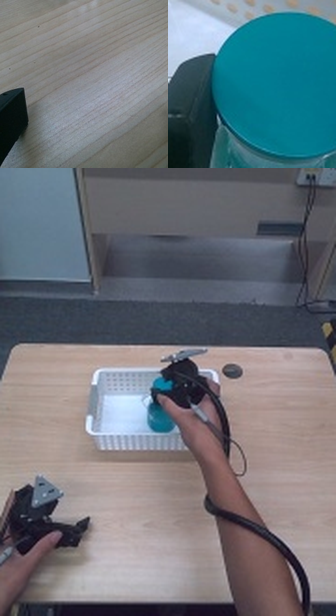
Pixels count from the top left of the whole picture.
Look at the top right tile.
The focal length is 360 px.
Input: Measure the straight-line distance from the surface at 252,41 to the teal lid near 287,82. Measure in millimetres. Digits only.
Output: 15
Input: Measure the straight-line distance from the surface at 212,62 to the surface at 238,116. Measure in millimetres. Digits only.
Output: 20
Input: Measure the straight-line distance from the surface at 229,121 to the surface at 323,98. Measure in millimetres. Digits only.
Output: 23
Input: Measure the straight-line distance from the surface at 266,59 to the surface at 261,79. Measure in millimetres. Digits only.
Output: 6
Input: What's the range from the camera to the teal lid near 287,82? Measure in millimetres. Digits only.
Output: 85
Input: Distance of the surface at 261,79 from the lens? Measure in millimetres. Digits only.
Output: 86
